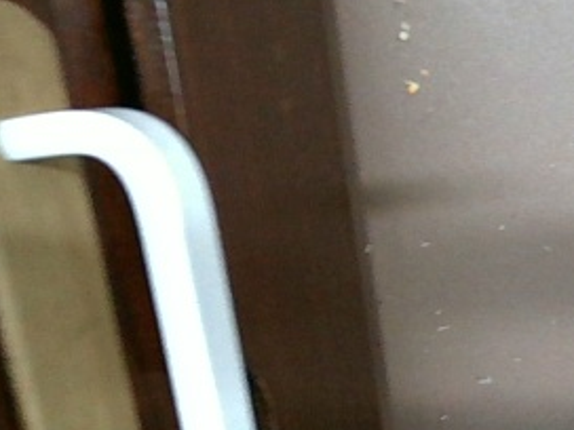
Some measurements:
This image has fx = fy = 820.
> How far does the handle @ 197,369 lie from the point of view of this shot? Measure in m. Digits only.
0.147
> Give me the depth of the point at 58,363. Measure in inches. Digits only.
6.1
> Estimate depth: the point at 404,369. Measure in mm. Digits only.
298
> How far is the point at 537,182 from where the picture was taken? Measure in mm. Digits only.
266
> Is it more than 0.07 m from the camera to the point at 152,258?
yes
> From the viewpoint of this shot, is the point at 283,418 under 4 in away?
no
